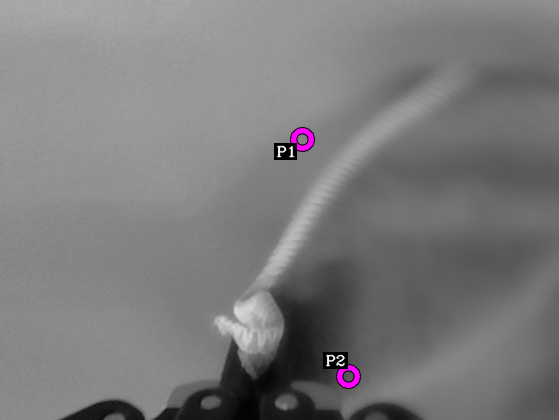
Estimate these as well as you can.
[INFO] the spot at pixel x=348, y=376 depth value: 19.5 cm
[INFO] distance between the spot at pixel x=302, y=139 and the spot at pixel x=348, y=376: 9.9 cm
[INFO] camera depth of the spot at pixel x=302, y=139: 23.8 cm
